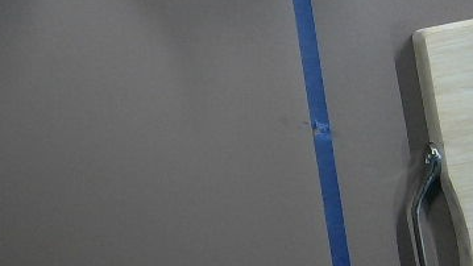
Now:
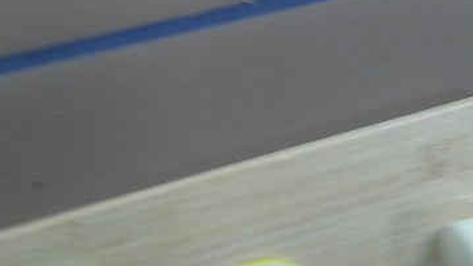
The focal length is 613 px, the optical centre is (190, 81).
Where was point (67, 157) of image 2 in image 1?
out of view
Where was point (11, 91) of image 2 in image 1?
out of view
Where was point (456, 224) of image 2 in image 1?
out of view
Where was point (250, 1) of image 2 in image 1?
out of view
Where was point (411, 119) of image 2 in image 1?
out of view
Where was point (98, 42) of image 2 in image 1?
out of view
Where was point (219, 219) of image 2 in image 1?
out of view
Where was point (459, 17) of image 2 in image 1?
out of view
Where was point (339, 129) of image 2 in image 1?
out of view
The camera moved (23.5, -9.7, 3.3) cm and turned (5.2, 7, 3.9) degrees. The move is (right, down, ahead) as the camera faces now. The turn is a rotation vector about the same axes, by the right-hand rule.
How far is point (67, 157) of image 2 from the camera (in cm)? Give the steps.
In image 1: out of view, so can't triangulate
Estimated depth ≈ 32.7 cm
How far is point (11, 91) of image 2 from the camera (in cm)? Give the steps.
In image 1: out of view, so can't triangulate
Estimated depth ≈ 32.8 cm
